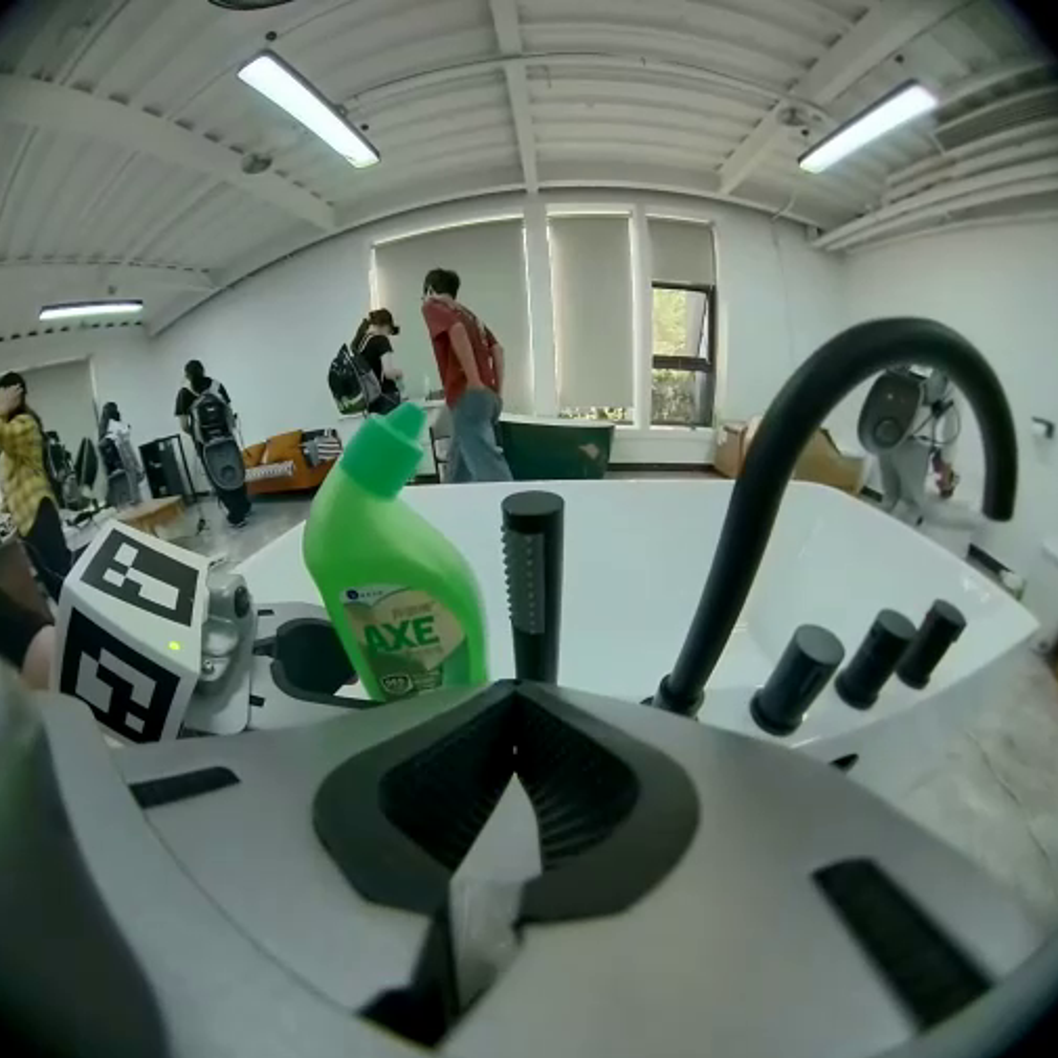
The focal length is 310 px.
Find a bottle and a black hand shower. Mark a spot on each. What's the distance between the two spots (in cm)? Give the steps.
Bottle: at (392, 579), depth ≈ 13.7 cm
Black hand shower: at (531, 587), depth ≈ 14.0 cm
Offset across the image ≈ 6.3 cm
Depth offset = 14.0 - 13.7 = 0.3 cm
Total distance = sqrt(offset across the image^2 + depth offset^2) = sqrt(6.3^2 + 0.3^2) = 6.3 cm
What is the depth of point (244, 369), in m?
2.91
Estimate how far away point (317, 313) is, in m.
2.64
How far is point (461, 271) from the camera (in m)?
2.50
